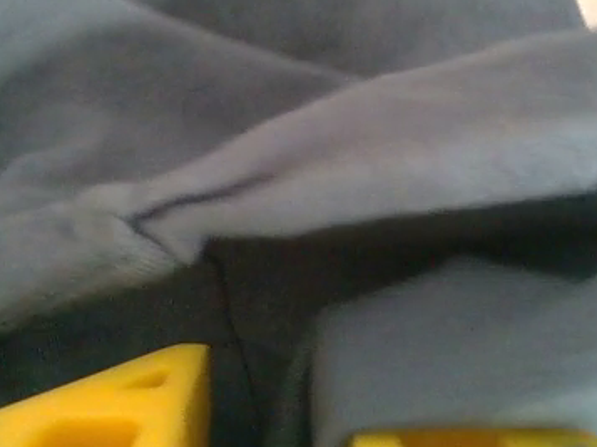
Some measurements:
### How far left/right, up/down and in/out from the fingertips is the cloth seen at x=76, y=121 (cm)?
Left 5.0 cm; up 0.1 cm; forward 8.6 cm.

